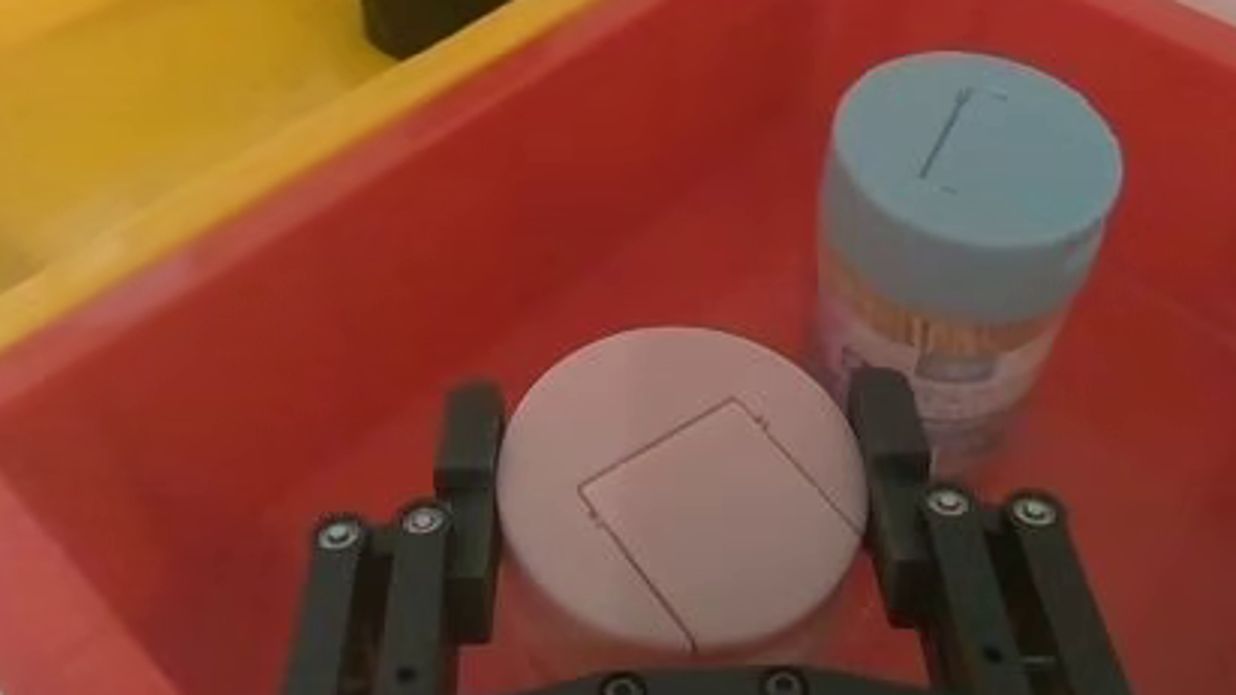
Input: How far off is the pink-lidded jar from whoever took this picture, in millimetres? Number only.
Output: 156
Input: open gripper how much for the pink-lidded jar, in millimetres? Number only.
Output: 49
